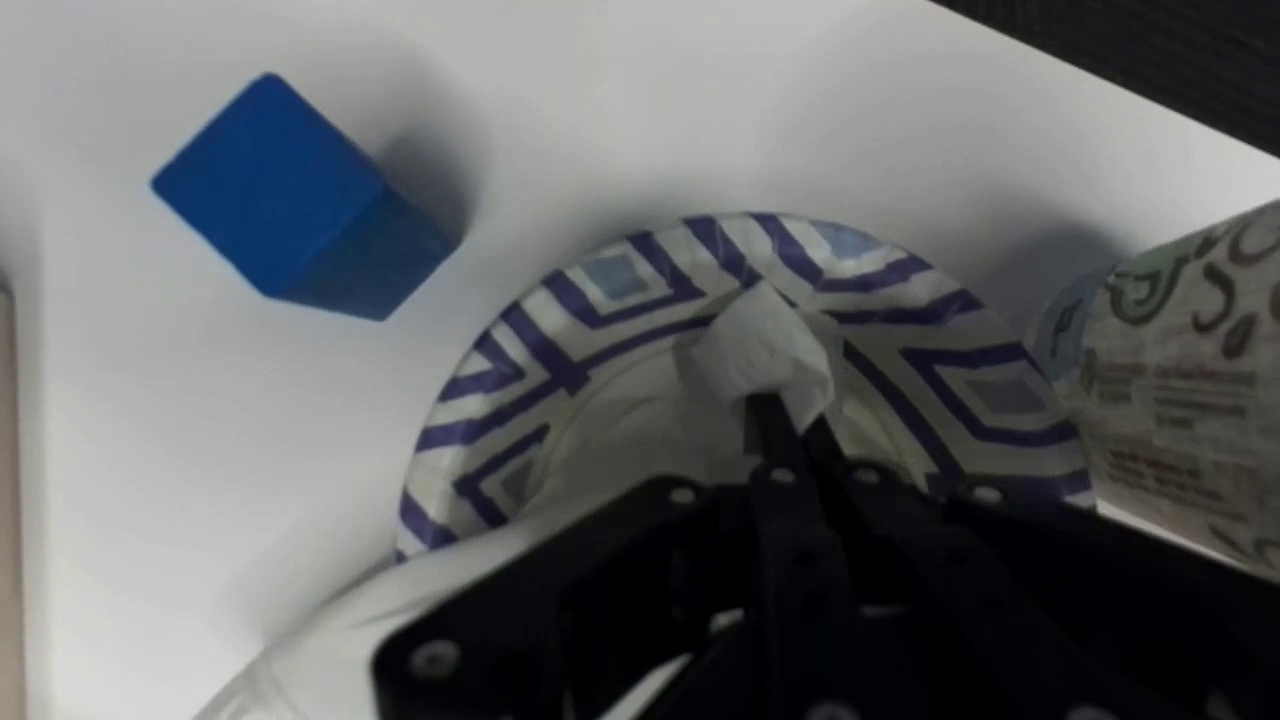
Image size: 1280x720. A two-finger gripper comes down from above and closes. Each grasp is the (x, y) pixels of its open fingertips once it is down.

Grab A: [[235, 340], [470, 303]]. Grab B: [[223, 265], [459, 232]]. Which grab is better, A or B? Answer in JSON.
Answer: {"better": "B", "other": "slips"}

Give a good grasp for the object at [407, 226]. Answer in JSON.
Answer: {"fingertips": [[247, 304], [424, 132]]}

